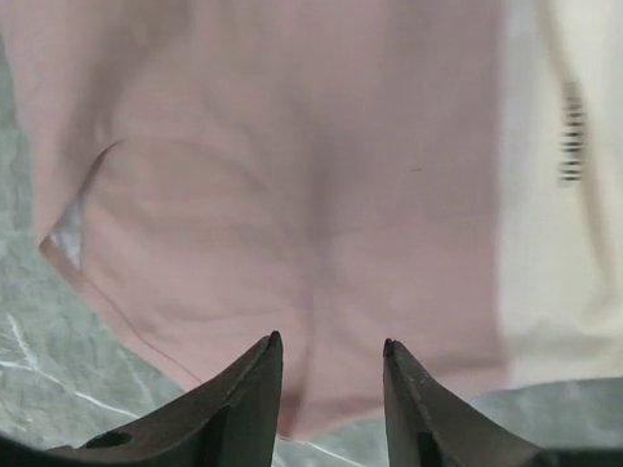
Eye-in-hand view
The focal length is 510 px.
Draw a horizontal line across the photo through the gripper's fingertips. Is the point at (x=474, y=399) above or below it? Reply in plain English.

The point at (x=474, y=399) appears below the gripper's fingertips in the photo.

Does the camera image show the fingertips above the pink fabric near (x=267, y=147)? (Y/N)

N.

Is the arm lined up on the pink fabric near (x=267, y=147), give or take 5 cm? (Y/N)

Y

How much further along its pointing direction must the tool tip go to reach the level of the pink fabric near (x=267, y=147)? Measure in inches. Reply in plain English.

Only counting the approach direction, the pink fabric near (x=267, y=147) is forward of the fingertip plane by 4.0 in.

